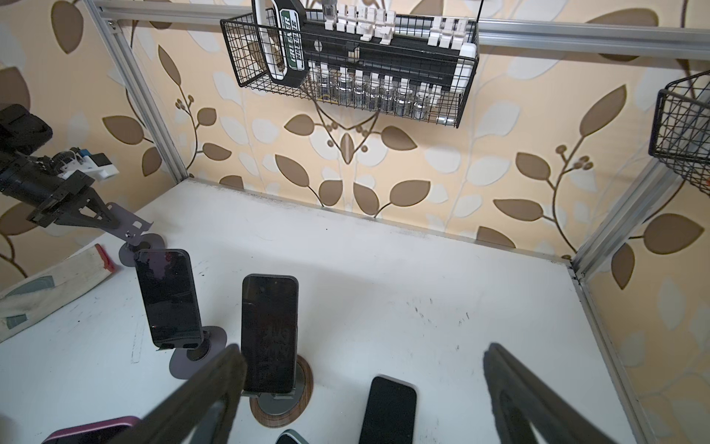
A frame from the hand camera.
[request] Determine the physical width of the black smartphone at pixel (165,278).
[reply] 7.3 centimeters
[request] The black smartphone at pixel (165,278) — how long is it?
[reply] 14.4 centimeters
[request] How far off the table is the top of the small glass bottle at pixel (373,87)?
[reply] 35.5 centimeters
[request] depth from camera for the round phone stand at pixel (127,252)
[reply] 56.5 centimeters
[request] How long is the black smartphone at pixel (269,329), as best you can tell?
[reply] 14.5 centimeters
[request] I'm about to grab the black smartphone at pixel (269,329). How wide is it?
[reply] 7.2 centimeters
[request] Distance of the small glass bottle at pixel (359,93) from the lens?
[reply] 37.4 centimeters
